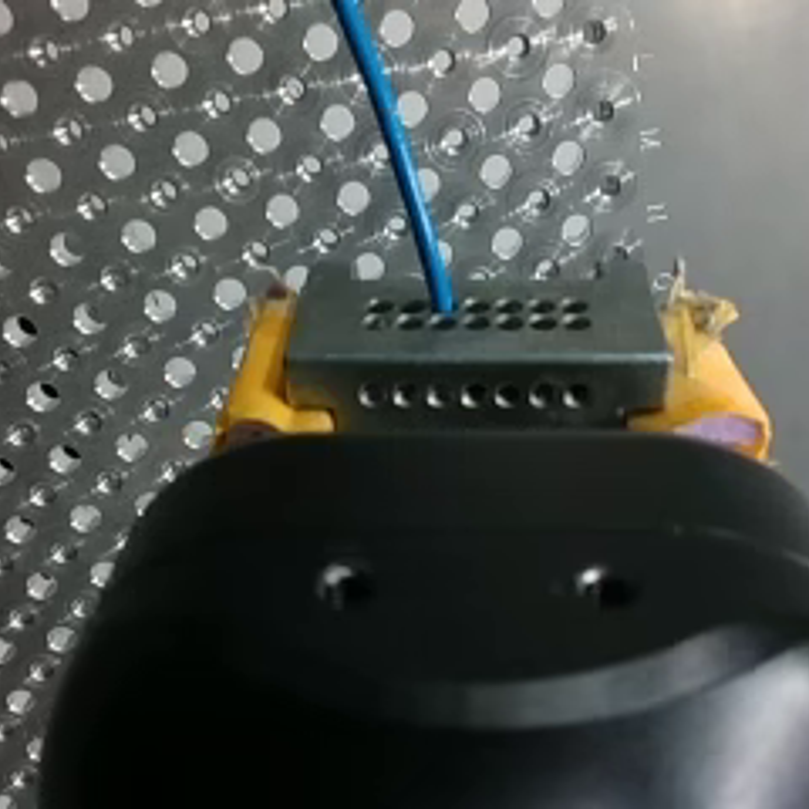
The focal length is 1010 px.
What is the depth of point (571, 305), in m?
0.135
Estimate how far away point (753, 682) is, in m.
0.067
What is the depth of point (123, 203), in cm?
27.7
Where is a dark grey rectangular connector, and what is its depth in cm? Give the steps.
Location: (547, 358)
Opposite edges: (287, 350), (664, 344)
Size in the image = sqrt((664 - 287)^2 + (350 - 344)^2) = 377 px
True size: about 4.8 cm
Depth = focal length * true size / size in the image = 1010 * 4.8 / 377 = 12.9 cm
